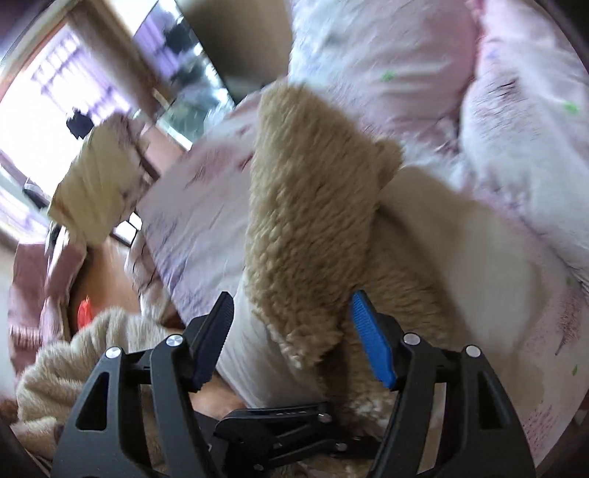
<question>How far into the scene is point x=193, y=293, counting from the camera in mm?</question>
<answer>Estimated at 384 mm.</answer>
<question>Now find how far point x=383, y=74 is from point x=427, y=139. Measure in mm.</question>
<answer>Roughly 135 mm in a straight line.</answer>
<question>If I'm looking through this camera, how far away is point x=441, y=167 in mm?</question>
<answer>Depth: 332 mm.</answer>
<question>What is the distance between the camera and point x=231, y=251 in mm?</question>
<answer>I'd estimate 397 mm.</answer>
